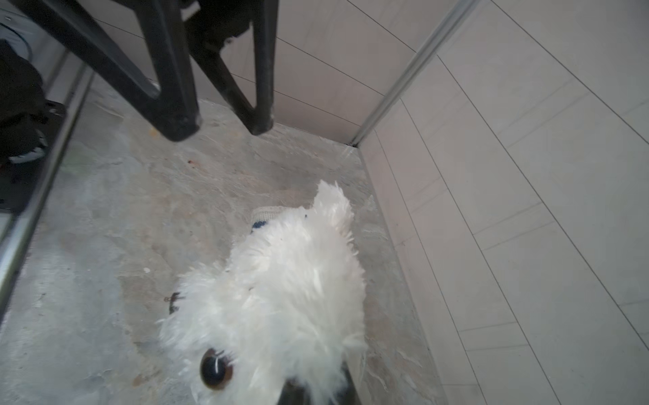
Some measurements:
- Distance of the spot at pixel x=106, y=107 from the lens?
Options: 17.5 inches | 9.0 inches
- 17.5 inches
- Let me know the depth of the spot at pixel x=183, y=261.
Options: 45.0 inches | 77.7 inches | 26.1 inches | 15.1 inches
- 15.1 inches
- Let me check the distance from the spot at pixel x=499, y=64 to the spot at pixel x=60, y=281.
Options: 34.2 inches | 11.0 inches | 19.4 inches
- 34.2 inches
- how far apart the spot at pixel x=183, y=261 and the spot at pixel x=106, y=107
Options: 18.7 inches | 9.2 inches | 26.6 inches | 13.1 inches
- 13.1 inches
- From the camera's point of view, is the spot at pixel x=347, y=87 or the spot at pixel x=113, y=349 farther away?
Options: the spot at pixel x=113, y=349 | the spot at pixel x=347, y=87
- the spot at pixel x=347, y=87
